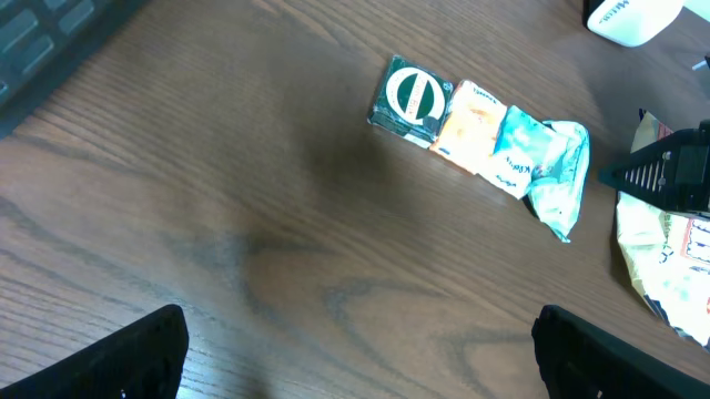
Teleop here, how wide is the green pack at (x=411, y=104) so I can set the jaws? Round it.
6 centimetres
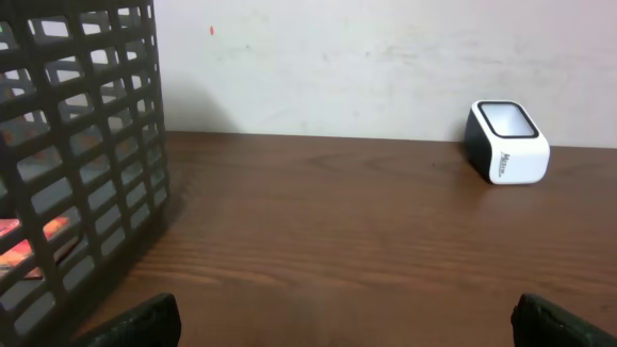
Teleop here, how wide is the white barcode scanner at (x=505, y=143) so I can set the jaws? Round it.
11 centimetres
